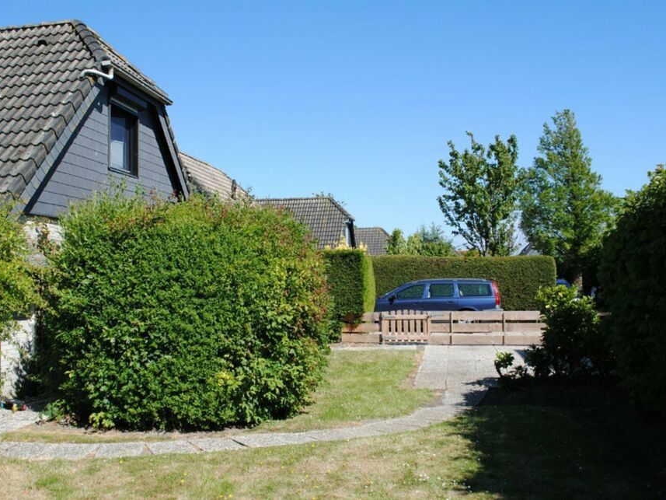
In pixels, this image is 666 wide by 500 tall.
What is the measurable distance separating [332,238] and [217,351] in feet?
99.9

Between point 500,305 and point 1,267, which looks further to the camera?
point 500,305

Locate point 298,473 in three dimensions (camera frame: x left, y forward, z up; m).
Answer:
(0.33, 6.04, -2.14)

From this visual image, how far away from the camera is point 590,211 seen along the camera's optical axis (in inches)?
1868

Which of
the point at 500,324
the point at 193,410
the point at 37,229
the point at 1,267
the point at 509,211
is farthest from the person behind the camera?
the point at 509,211

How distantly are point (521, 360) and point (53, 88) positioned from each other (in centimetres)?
1129

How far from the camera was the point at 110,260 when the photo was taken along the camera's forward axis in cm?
792

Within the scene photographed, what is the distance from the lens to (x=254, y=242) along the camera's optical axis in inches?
331

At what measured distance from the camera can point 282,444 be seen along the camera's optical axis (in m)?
7.09

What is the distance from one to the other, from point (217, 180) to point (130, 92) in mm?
11180

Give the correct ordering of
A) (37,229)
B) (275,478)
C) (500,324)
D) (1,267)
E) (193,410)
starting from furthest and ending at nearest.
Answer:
(500,324) > (37,229) > (193,410) > (275,478) > (1,267)

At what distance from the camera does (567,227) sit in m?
47.7

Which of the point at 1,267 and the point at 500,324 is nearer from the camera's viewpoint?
the point at 1,267

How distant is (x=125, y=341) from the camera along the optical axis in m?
7.73

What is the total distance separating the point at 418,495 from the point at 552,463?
5.16 ft

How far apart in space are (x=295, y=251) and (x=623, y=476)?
4951 millimetres

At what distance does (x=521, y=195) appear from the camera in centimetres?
4908

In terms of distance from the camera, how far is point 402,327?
18.4m

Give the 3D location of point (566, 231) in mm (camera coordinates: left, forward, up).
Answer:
(-17108, 46925, 1367)

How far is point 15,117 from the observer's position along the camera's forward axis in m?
11.2

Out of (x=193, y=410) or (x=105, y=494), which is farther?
(x=193, y=410)

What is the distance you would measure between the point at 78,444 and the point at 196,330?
5.99 feet

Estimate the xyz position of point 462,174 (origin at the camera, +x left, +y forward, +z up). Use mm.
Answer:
(-6354, 31193, 3693)
